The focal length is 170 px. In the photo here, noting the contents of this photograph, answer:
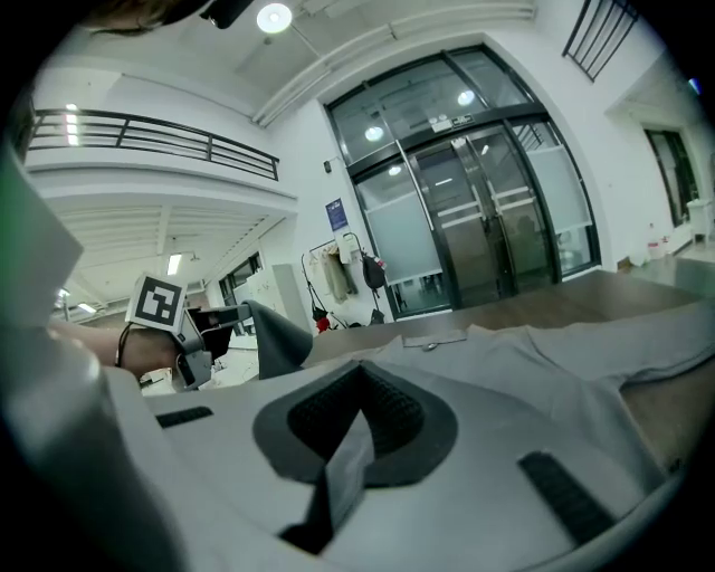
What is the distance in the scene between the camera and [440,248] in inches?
85.20

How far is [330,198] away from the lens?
96.06 inches

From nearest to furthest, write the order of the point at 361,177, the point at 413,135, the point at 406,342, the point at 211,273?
the point at 406,342
the point at 413,135
the point at 361,177
the point at 211,273

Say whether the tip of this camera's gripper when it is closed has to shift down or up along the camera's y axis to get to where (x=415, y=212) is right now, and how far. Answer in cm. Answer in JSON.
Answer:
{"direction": "up", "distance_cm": 103.1}

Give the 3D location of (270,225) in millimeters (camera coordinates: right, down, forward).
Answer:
(-1764, -1090, 3008)

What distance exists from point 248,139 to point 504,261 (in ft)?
15.526

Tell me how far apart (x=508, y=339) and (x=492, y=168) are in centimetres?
263.4

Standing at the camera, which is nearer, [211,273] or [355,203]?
[355,203]

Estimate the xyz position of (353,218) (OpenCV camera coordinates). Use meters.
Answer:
(-0.099, -0.893, 2.339)

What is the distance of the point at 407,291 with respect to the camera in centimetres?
258.4

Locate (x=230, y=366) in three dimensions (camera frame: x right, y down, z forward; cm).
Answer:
(-329.7, 220.3, 338.1)

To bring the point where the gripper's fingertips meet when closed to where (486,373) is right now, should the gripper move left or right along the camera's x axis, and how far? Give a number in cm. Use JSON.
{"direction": "right", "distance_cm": 20.4}

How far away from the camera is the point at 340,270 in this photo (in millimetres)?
2242

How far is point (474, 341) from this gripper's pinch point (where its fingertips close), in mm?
331

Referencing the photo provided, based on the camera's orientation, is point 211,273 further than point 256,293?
Yes

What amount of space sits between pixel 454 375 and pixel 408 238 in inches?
92.79

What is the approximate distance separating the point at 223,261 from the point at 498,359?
19.070 feet

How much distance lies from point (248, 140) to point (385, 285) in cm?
369.3

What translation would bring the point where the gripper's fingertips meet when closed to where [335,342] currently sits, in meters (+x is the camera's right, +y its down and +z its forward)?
(-0.086, 0.181, 0.502)

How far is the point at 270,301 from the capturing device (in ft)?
9.022

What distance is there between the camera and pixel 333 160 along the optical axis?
7.577 ft

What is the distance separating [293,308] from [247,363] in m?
2.291

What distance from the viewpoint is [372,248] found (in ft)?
8.464

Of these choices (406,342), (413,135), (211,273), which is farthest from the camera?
(211,273)

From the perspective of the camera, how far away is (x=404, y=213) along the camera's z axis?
234.8 centimetres

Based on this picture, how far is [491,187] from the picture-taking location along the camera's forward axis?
175.1 cm

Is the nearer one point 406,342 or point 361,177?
point 406,342
